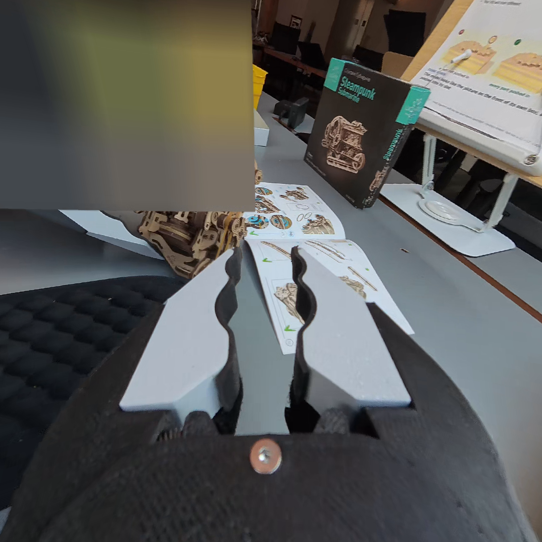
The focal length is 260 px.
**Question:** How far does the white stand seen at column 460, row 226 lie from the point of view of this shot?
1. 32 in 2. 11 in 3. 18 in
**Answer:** 3

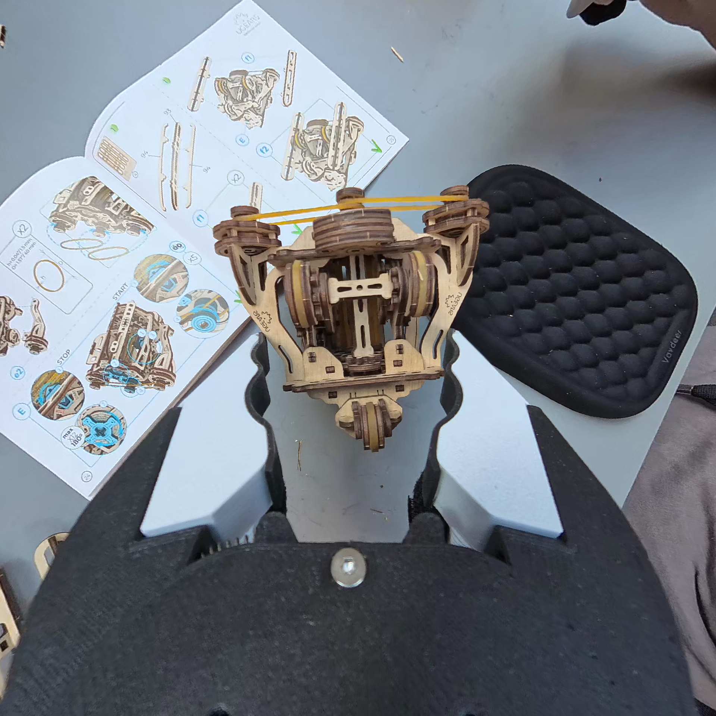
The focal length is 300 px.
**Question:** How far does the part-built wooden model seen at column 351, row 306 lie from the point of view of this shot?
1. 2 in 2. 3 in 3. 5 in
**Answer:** 3

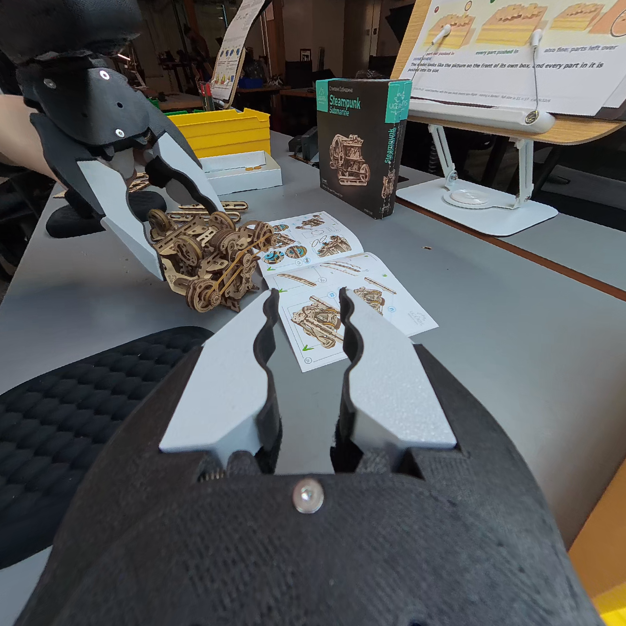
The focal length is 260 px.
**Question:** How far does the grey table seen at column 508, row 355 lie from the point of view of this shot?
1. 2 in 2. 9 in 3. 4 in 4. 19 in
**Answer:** 2

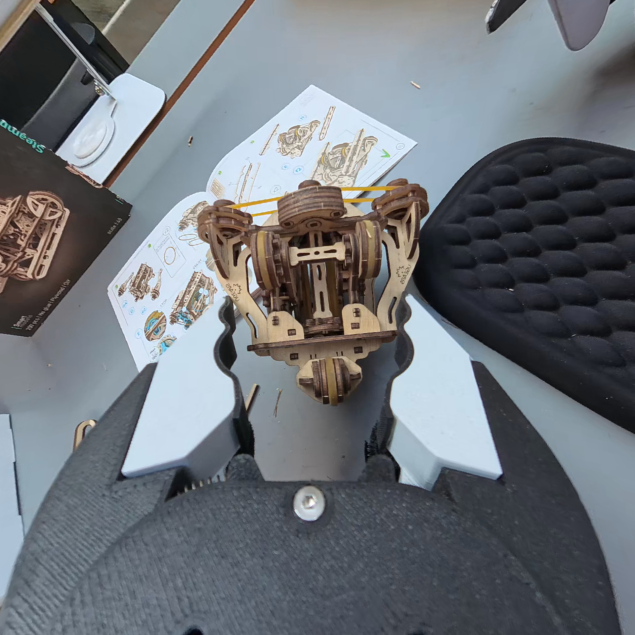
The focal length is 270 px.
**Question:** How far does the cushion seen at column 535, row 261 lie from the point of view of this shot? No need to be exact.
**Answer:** 6 in

